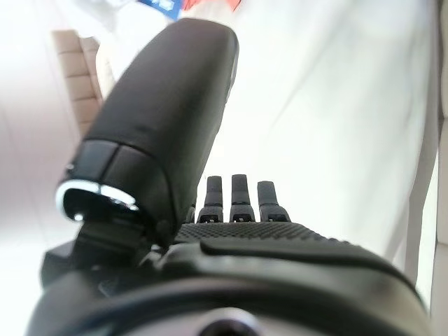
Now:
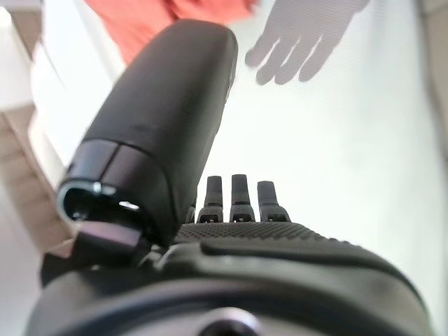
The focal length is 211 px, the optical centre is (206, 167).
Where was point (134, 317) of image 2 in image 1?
on the gripper
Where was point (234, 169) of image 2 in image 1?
[243, 96]
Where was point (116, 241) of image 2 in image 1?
on the gripper
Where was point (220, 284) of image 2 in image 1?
on the gripper
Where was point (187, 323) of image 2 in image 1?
on the gripper
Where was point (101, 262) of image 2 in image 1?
on the gripper
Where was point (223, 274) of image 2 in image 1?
on the gripper
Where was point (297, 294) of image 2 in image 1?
on the gripper
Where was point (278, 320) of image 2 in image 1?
on the gripper
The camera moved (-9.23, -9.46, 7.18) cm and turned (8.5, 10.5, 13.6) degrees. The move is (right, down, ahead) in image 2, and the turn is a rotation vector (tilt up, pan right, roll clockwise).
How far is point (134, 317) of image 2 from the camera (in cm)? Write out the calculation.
Match in image 1: it moves with the camera, so can't triangulate
Depth by eye ≈ 4.1 cm
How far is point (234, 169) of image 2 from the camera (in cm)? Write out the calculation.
Match in image 1: (243, 96)
Lens distortion: small
Corrected for the turn = (243, 96) rotated by (-8.5, -10.5, -13.6) degrees = (190, 128)
Parallax in x = 190 − 234 = -44 px
Pixels from centre = 190 − 206 = -16 px
Depth = (focal length × move right − pixels from centre × move ahead) ÷ parallax = (211 × (-9.23) − (-16) × 7.18) ÷ (-44) = (-1947.53 − (-114.88)) ÷ (-44) = -1832.65 ÷ (-44) = 41.7 cm
